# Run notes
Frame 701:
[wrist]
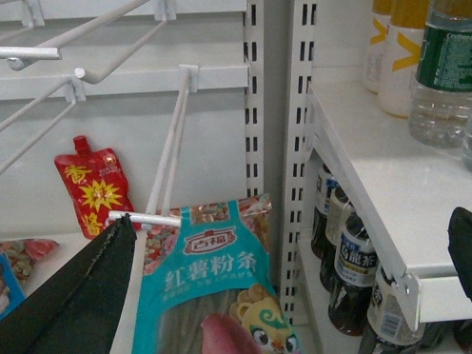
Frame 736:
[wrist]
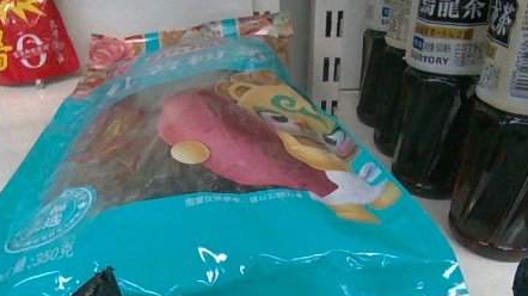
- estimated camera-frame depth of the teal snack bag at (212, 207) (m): 0.21
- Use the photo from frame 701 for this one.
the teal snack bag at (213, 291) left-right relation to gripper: left
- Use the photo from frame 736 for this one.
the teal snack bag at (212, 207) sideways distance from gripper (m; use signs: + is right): -0.03
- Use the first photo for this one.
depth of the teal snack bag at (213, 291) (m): 0.46
